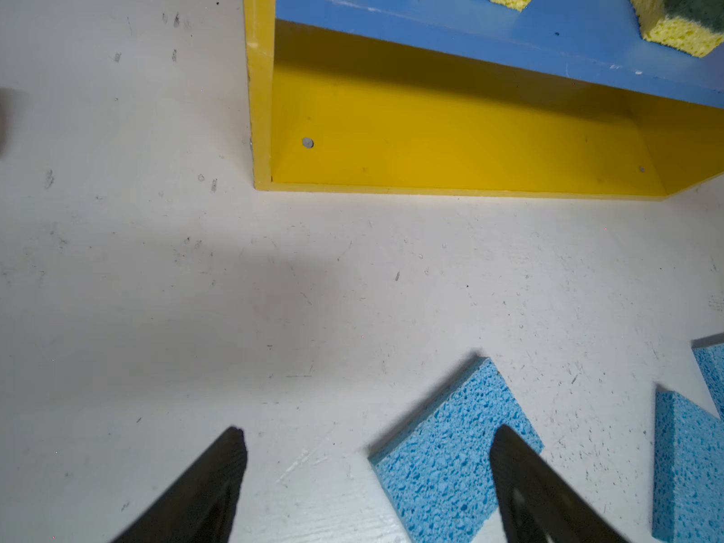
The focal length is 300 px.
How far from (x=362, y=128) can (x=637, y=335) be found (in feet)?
1.135

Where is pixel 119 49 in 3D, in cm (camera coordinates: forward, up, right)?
(24.2, 16.5, -19.2)

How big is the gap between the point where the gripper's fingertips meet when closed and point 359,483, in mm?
141

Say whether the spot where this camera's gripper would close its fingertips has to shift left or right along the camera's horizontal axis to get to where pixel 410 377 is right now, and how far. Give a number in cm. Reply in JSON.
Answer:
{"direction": "right", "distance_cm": 3.7}

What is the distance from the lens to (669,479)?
0.874ft

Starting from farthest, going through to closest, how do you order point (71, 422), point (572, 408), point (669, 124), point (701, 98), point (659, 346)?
point (669, 124) → point (659, 346) → point (572, 408) → point (701, 98) → point (71, 422)

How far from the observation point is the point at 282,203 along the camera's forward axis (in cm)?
24.5

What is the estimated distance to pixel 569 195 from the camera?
339mm

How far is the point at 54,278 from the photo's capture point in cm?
19.0

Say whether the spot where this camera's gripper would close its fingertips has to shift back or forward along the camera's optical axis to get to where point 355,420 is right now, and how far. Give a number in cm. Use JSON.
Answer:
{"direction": "forward", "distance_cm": 12.3}

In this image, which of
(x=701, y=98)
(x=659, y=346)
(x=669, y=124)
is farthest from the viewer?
(x=669, y=124)

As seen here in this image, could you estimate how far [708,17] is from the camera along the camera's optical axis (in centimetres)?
18.5

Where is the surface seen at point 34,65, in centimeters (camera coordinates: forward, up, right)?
(22.0, 13.9, -23.6)

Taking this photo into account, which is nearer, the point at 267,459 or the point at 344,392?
the point at 267,459

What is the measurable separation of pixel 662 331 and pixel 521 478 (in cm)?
38.6

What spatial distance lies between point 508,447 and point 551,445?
22.8 centimetres

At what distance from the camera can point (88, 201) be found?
20.7 centimetres

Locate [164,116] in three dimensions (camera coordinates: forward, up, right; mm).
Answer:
(237, 113, -153)

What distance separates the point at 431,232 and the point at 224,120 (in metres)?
0.198

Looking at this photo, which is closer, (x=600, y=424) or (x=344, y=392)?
(x=344, y=392)

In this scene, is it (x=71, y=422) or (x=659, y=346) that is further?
(x=659, y=346)

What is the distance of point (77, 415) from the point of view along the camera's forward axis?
0.176 metres

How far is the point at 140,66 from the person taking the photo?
9.55 inches

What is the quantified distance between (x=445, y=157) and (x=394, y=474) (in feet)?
0.829

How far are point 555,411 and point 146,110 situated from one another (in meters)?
0.407

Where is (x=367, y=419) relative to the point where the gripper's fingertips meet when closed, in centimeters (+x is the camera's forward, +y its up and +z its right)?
(12.5, -5.0, 0.3)

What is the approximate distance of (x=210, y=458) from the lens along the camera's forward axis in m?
0.080
